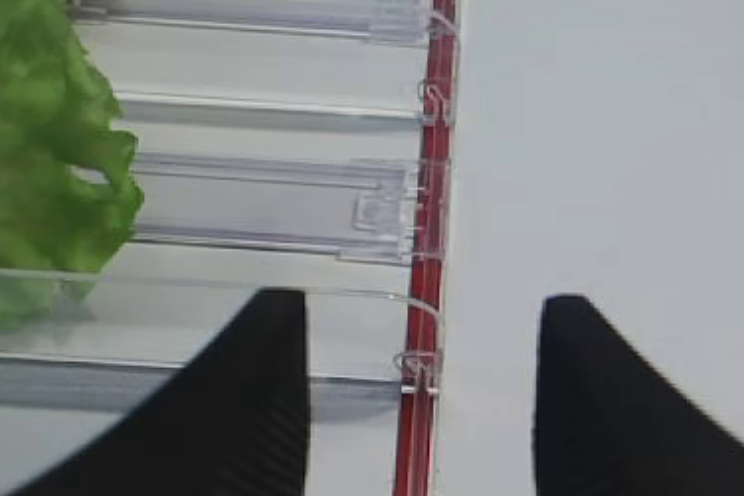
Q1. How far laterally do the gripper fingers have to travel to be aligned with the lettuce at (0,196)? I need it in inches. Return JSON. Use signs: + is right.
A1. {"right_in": -4.9}

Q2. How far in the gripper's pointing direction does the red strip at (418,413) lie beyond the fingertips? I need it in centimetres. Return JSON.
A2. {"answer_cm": 13.7}

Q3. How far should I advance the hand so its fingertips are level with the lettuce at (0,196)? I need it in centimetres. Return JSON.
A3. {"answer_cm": 15.2}

